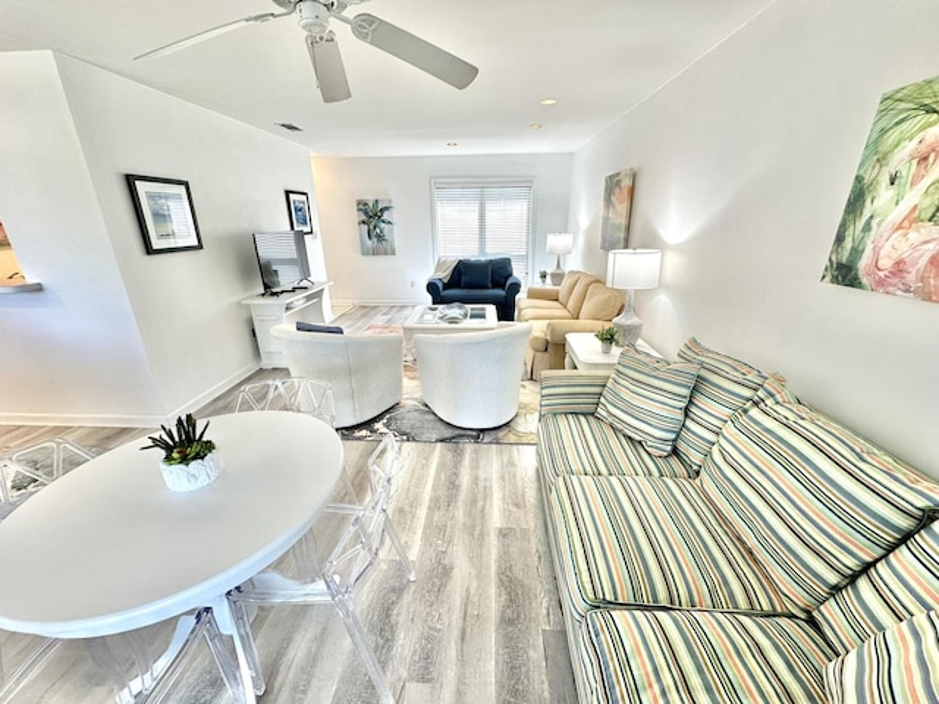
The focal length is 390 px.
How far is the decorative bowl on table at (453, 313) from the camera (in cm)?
423.4
